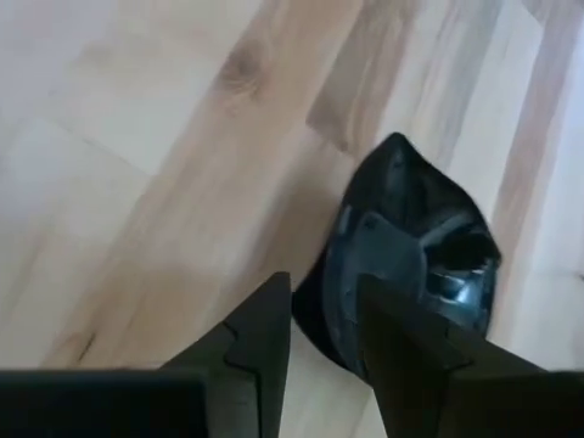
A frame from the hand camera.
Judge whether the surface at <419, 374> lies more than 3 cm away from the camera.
Yes.
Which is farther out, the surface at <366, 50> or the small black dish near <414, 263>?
surface at <366, 50>
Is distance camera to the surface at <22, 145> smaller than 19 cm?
Yes.
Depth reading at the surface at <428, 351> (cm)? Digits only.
6.4
